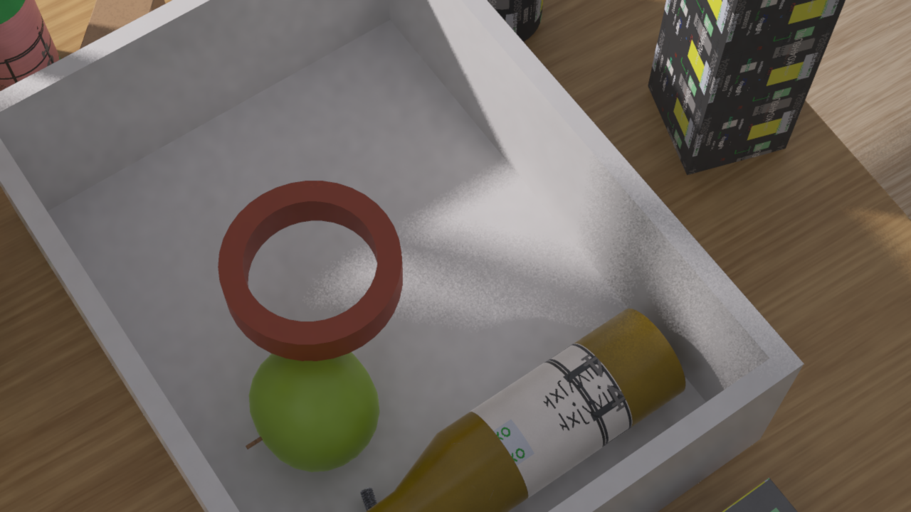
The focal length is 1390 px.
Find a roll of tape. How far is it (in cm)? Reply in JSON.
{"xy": [292, 211], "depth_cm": 80.9}
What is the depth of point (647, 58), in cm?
97.1
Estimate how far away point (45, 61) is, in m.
0.928
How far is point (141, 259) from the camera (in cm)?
89.7
